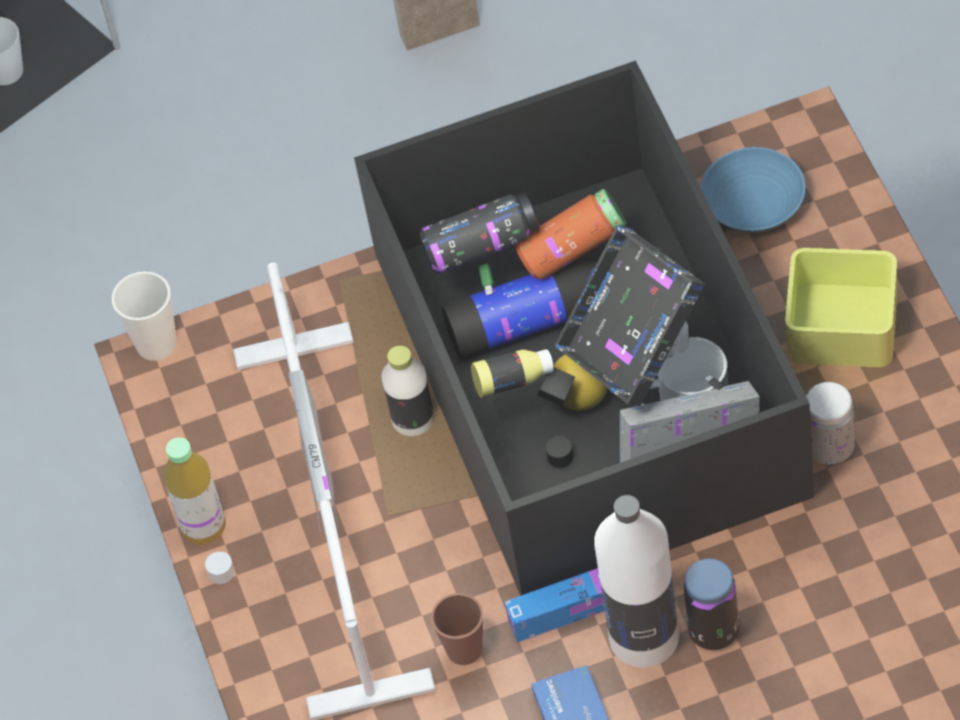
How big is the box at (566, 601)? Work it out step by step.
True size ≈ 12.4 cm
Opposite edges: (509, 623), (601, 589)
Size in the image = √((601 - 509)² + (623 - 589)²) = 98 px
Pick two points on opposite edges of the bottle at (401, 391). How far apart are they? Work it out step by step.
True size ≈ 5.5 cm
Opposite edges: (386, 395), (427, 386)
Size in the image = √((427 - 386)² + (395 - 386)²) = 42 px
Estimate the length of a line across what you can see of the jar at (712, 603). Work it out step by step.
True size ≈ 6.3 cm
Opposite edges: (685, 606), (736, 602)
Size in the image = √((736 - 685)² + (606 - 602)²) = 51 px
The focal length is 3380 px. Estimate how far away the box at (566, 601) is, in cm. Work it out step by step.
Depth = focal length · true size / size in the image = 3380 · 12.4 / 98 = 427.7 cm
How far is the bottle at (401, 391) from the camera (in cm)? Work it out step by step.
Depth = focal length · true size / size in the image = 3380 · 5.5 / 42 = 442.6 cm
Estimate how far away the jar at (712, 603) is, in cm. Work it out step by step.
Depth = focal length · true size / size in the image = 3380 · 6.3 / 51 = 417.5 cm
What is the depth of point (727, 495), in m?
4.28
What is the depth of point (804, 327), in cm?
441.1
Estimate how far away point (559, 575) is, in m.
4.29
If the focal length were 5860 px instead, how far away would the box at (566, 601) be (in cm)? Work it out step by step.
Depth = focal length · true size / size in the image = 5860 · 12.4 / 98 = 741.5 cm
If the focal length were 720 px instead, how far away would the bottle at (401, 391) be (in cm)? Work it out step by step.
Depth = focal length · true size / size in the image = 720 · 5.5 / 42 = 94.3 cm
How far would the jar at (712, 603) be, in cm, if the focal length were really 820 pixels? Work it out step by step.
Depth = focal length · true size / size in the image = 820 · 6.3 / 51 = 101.3 cm
